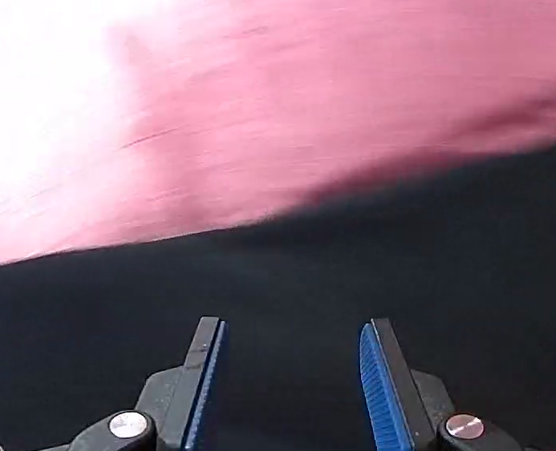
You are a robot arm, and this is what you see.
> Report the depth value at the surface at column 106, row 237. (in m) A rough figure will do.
0.29 m
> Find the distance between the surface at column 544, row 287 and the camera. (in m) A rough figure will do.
0.18 m
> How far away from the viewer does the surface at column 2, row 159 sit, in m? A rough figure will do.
0.39 m
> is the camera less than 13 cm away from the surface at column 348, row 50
no
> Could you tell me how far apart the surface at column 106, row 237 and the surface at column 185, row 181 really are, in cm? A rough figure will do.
6 cm
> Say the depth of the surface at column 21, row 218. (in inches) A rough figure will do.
13 in
